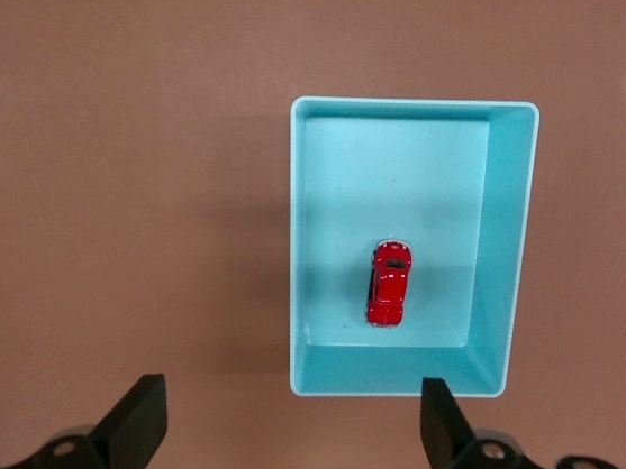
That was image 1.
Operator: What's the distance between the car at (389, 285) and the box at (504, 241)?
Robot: Approximately 0.135 m.
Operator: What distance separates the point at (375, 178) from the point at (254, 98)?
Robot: Approximately 0.172 m.
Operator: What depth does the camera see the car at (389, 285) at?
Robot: Approximately 0.497 m.
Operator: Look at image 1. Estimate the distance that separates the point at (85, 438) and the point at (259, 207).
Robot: Approximately 0.431 m.
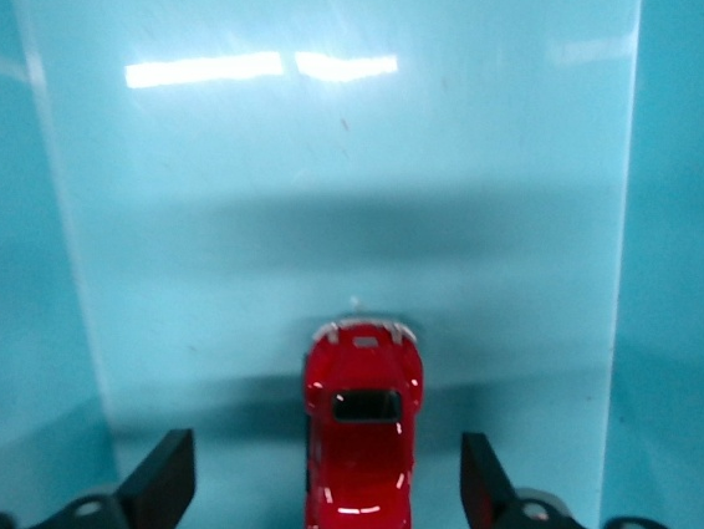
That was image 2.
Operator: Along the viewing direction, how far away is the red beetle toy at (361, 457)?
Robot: Approximately 0.165 m.
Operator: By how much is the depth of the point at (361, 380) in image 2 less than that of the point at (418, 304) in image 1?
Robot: 0.395 m.
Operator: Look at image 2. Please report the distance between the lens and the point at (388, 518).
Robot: Approximately 0.166 m.
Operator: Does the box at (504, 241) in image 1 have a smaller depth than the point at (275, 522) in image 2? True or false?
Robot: False.
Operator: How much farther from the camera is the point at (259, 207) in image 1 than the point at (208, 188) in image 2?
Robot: 0.353 m.
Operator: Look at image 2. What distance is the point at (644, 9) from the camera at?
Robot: Approximately 0.171 m.
